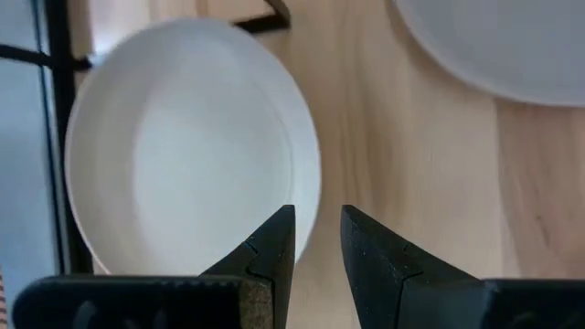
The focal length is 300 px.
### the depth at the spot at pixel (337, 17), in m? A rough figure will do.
0.19 m

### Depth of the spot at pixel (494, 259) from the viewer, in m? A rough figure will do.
0.17 m

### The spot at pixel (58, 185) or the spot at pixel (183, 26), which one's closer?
The spot at pixel (183, 26)

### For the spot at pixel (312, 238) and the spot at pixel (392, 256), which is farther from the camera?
The spot at pixel (312, 238)

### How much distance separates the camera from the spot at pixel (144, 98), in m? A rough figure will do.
0.24 m

